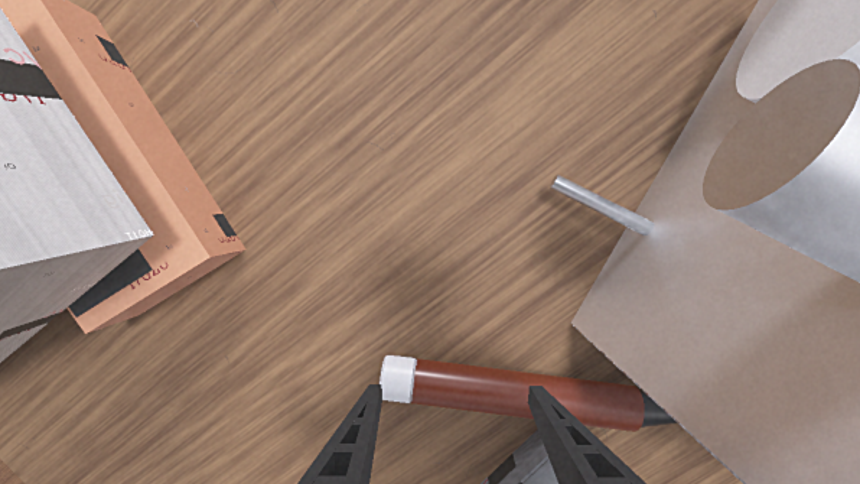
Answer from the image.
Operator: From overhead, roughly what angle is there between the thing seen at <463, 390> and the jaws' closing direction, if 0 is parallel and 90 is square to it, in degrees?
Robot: Approximately 6 degrees.
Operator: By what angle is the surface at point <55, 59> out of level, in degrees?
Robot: Approximately 0 degrees.
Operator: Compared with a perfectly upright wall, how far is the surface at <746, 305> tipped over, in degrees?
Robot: Approximately 0 degrees.
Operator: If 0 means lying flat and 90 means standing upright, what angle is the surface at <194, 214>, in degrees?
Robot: Approximately 90 degrees.
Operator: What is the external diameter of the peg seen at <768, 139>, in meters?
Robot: Approximately 0.021 m.
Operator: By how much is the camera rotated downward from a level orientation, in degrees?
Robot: Approximately 85 degrees.
